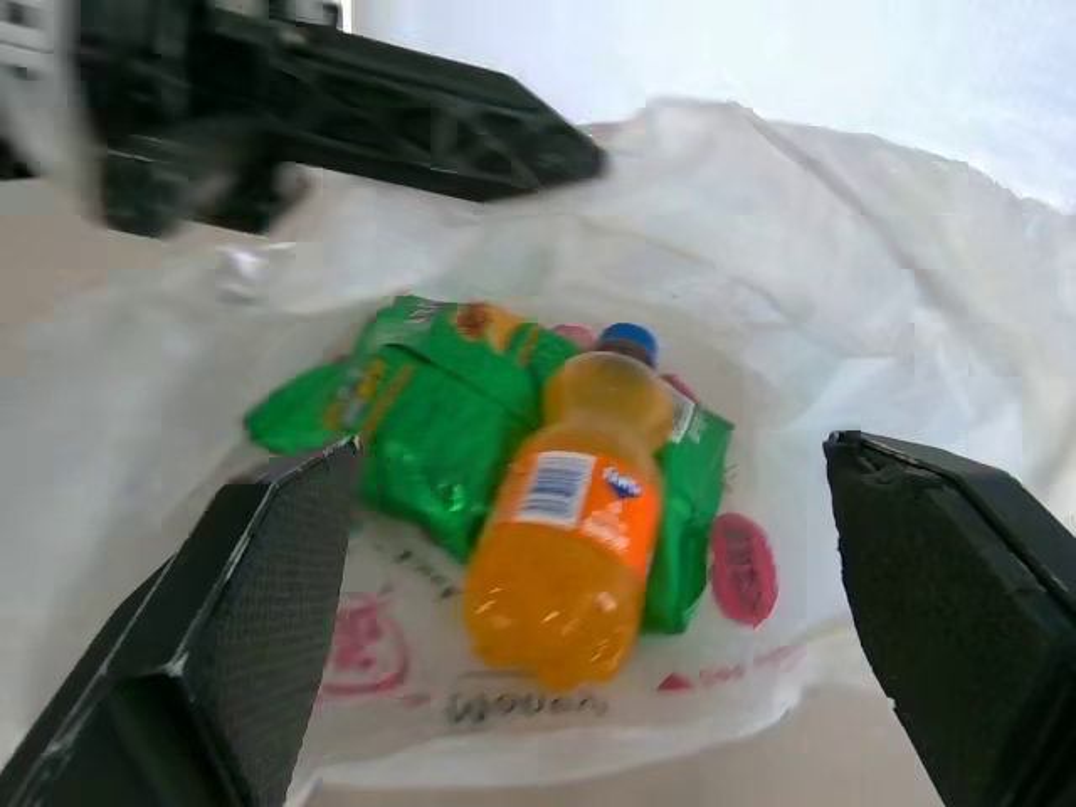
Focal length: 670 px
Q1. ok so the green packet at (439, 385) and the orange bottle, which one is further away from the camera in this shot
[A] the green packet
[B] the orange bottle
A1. A

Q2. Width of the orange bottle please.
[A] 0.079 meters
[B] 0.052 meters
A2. B

